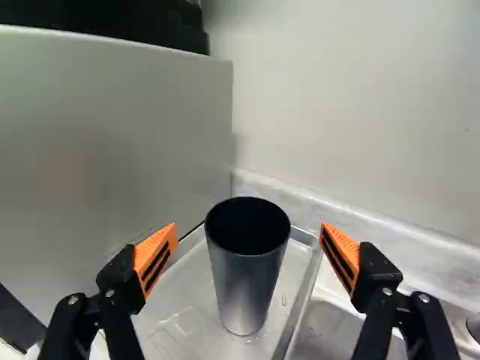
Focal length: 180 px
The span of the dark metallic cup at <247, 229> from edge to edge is 7 cm.
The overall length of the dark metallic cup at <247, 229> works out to 18 cm.
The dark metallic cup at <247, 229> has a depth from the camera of 23 cm.
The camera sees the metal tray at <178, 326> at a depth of 24 cm.
